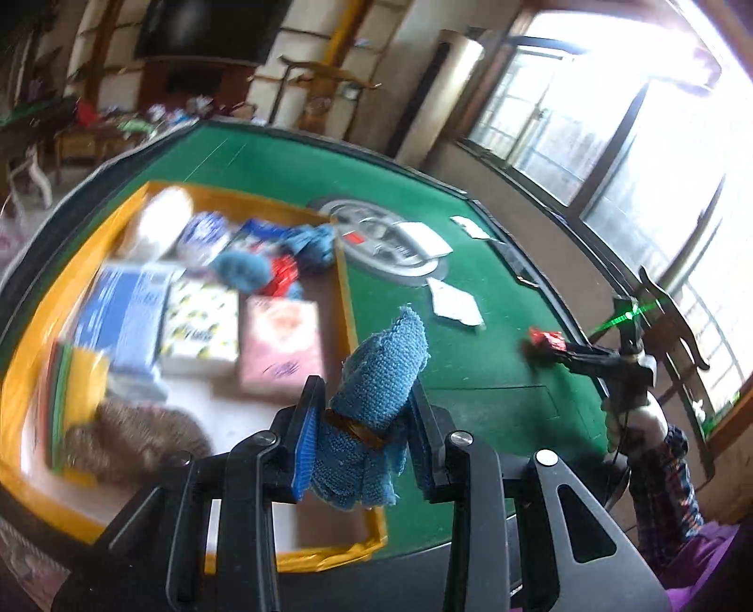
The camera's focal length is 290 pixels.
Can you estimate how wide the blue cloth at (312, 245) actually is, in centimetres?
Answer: 4.2
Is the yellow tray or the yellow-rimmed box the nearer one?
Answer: yellow-rimmed box
